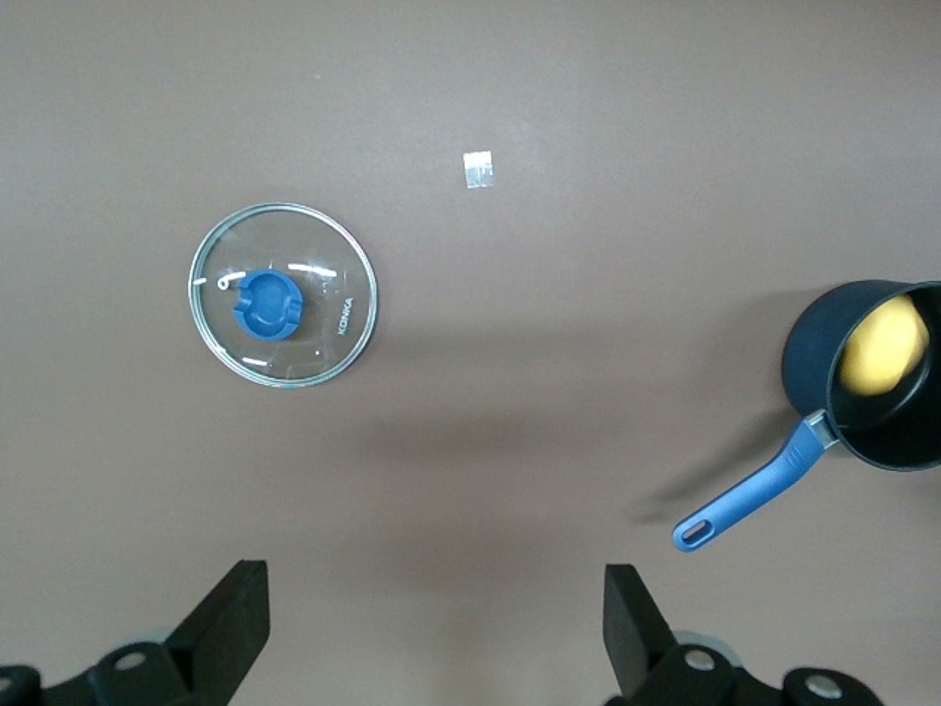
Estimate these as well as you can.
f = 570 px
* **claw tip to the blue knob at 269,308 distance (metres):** 0.382
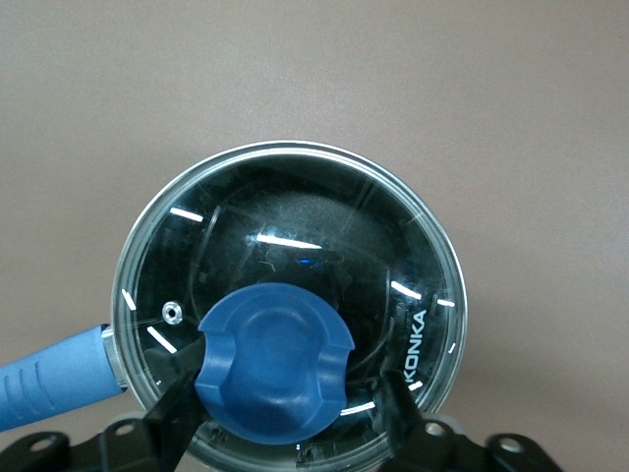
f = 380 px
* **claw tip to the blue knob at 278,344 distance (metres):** 0.036
